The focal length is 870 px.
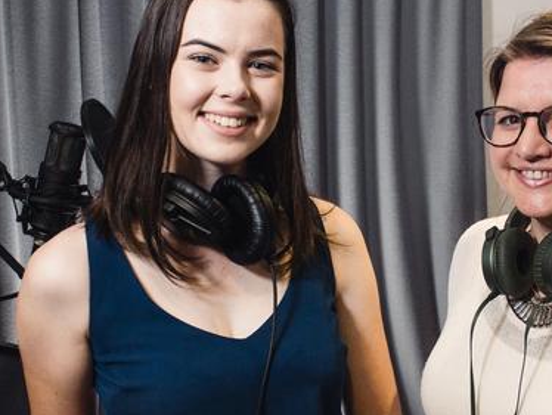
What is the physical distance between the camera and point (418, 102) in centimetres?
279

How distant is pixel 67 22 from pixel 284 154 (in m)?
1.50

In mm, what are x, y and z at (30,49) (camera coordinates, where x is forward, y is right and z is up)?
(2539, -704, 454)

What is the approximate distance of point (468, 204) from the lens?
9.29ft

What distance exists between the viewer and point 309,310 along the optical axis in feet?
3.86

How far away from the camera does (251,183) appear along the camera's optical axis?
3.74ft

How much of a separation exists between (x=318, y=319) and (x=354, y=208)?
5.28 feet

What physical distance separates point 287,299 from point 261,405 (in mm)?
148

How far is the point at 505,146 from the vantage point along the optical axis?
3.68ft

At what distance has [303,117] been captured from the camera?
2.73 m

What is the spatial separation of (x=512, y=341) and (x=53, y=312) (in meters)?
0.61

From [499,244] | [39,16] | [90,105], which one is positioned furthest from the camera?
[39,16]

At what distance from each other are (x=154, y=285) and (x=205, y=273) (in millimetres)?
74

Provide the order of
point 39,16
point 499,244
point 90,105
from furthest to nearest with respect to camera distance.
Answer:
point 39,16 > point 90,105 > point 499,244

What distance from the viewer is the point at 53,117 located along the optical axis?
2580 mm

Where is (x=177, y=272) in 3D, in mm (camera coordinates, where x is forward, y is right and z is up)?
(1167, -131, -87)

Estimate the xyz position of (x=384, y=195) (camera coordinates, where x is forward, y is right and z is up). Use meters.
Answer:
(2.77, 0.35, 0.04)

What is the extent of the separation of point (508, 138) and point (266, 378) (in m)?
0.44

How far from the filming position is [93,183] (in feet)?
8.63

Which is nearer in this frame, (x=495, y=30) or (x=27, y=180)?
(x=27, y=180)

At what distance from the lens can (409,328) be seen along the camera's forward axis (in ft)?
9.15

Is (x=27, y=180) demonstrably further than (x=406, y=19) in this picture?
No
